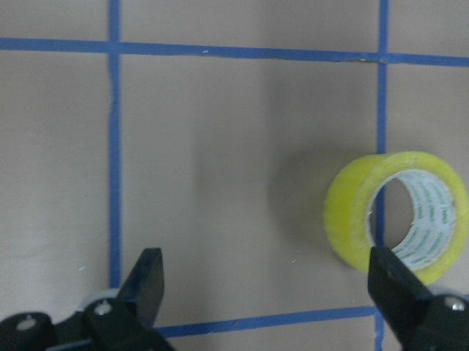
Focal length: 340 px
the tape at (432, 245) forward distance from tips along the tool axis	128 mm
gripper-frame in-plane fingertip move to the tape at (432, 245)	149 mm right, then 49 mm down
